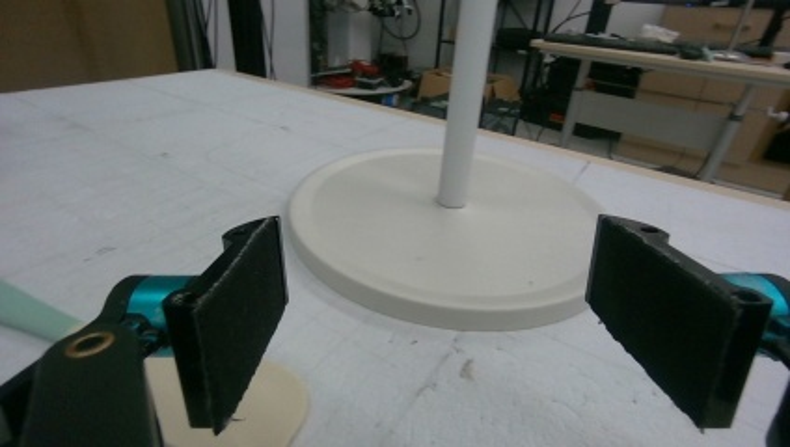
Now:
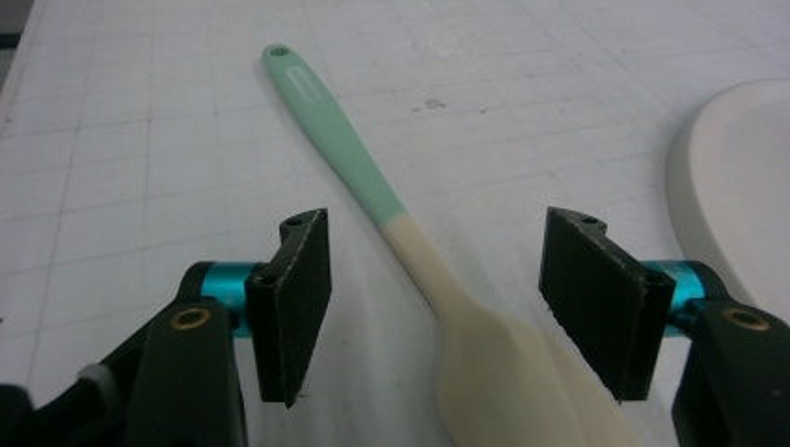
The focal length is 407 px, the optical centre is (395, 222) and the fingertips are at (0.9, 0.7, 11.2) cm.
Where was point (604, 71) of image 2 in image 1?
[243, 187]
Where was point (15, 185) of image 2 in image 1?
out of view
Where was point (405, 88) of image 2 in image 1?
[75, 249]
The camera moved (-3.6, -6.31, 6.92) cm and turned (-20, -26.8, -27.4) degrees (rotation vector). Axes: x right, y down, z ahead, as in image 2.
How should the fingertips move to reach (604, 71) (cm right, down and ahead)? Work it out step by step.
Same point in image 1: (243, 187)
Lens distortion: small
With the camera's turn undone = (243, 187) rotated by (20, 26.8, 27.4) degrees = (500, 15)
Parallax in x = 500 − 604 = -104 px
Pixels from centre = 500 − 395 = 105 px
Depth = (focal length × move right − pixels from centre × move ahead) / parallax = (407 × (-3.6) − 105 × 6.92) / (-104) = (-1465.2 − 726.6) / (-104) = -2191.8 / (-104) = 21.1 cm
Right of the camera ≈ 10.9 cm
Down from the camera ≈ -8.0 cm
From the fingertips = (right, down, depth) − fingertips = (10.9, -8.0, 21.1) − (0.9, 0.7, 11.2) = (10.0, -8.7, 9.9) cm
Between the fingers? no
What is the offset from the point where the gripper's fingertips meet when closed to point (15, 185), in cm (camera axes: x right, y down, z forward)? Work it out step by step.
Same point in image 1: out of view, so can't triangulate
Depth by eye ≈ 12.9 cm
Right of the camera ≈ -12.2 cm
Down from the camera ≈ -1.2 cm
From the fingertips = (right, down, depth) − fingertips = (-12.2, -1.2, 12.9) − (0.9, 0.7, 11.2) = (-13.1, -1.9, 1.7) cm
Between the fingers? no
